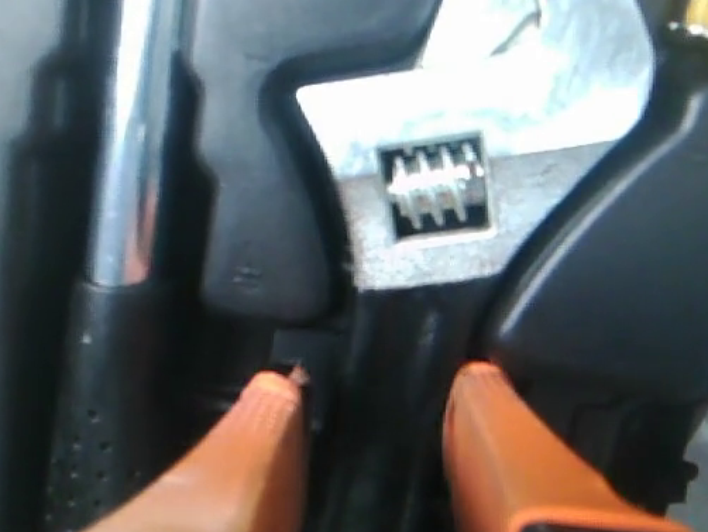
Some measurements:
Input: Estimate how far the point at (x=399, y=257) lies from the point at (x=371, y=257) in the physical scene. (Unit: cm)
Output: Close to 0.4 cm.
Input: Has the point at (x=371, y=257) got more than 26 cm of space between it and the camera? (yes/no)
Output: no
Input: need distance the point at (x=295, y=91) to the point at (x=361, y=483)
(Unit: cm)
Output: About 6.6 cm apart.
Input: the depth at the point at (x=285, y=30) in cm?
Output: I'd estimate 9.7 cm.
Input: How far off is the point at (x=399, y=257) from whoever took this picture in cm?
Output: It's 10.9 cm away.
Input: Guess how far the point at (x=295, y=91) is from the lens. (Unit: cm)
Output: 10.2 cm from the camera.
